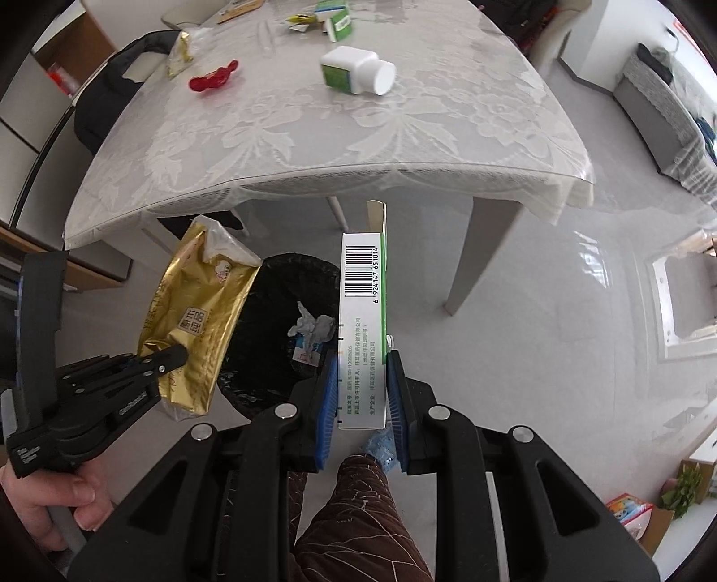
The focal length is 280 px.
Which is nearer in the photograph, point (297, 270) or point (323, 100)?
point (323, 100)

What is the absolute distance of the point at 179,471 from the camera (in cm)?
4.7

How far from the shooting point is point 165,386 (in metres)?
0.17

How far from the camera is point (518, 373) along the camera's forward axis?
0.83 meters

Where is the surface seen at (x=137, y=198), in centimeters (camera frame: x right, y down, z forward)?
(-27.2, -11.2, 23.3)

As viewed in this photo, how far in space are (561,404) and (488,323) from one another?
1.484 feet

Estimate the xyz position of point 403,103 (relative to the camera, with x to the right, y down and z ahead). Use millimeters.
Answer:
(37, -181, 218)

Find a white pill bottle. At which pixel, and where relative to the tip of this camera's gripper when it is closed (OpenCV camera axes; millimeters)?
(358, 71), offset (-7, -239, 64)

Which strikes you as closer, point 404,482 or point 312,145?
point 312,145

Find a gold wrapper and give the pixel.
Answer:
[179, 53]

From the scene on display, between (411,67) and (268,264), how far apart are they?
363 mm

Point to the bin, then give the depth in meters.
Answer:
(278, 286), 0.499 meters

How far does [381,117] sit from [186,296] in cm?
23.0

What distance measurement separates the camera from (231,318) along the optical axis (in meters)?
0.22

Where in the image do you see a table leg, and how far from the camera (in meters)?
(474,254), 0.476 meters

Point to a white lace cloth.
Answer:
[314, 134]

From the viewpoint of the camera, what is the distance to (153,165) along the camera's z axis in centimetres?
24.4

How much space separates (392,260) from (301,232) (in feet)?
1.20

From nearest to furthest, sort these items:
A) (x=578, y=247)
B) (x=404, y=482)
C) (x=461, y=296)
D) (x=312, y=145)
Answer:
(x=312, y=145), (x=461, y=296), (x=404, y=482), (x=578, y=247)

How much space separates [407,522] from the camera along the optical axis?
0.74 metres

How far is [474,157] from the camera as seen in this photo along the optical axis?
19.4 centimetres

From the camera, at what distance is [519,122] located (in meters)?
0.20
